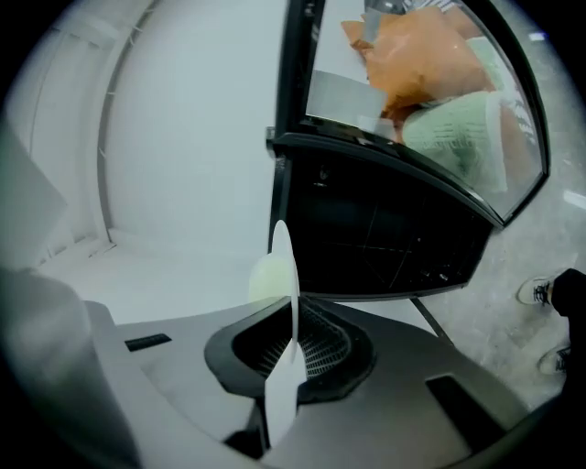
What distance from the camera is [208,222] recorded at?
80.0 centimetres

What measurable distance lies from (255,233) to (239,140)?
1.761 feet

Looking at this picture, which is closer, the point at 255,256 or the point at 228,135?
the point at 228,135

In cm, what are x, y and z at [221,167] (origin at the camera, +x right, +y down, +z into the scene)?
(-40.8, -37.0, 68.3)

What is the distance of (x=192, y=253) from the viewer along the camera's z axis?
34.83 inches

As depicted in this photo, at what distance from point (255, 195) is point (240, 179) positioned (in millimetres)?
128

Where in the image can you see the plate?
[286,292]

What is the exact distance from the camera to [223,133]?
0.61 metres

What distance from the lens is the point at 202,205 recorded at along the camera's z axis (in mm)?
761

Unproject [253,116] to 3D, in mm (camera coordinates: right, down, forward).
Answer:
(-215, -614, 589)

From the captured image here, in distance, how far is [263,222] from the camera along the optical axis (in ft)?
2.63

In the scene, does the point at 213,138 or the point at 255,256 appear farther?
the point at 255,256

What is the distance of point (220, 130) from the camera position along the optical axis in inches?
23.89

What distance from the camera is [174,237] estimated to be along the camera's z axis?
838 mm

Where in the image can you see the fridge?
[385,233]

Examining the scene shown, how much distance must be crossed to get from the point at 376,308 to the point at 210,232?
1194mm

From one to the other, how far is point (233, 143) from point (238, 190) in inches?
10.47

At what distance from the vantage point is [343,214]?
0.54 meters
